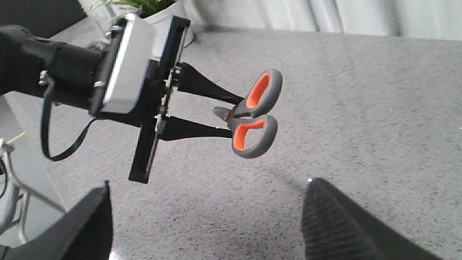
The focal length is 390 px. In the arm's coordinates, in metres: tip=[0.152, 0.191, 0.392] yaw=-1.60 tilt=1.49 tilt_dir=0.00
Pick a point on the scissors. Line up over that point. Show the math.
Scissors: at (253, 113)
Going straight down, the gripper lands: below the picture
Offset right in the picture ≈ 0.010 m
Offset up in the picture ≈ 0.208 m
Picture right, in the arm's axes = (cos(yaw), sin(yaw)) = (cos(-1.60), sin(-1.60)) = (-0.029, -1.000)
Picture up, in the arm's axes = (-sin(yaw), cos(yaw)) = (1.000, -0.029)
Move = offset right × picture right + offset up × picture up = 0.010 × (-0.029, -1.000) + 0.208 × (1.000, -0.029) = (0.208, -0.016) m
New position = tip + move = (0.152, 0.191) + (0.208, -0.016) = (0.360, 0.175) m
Distance to move = √(0.208² + (-0.016)²) = 0.209 m
Lined up already (within 0.02 m)? 0.209 ≥ 0.02, so no
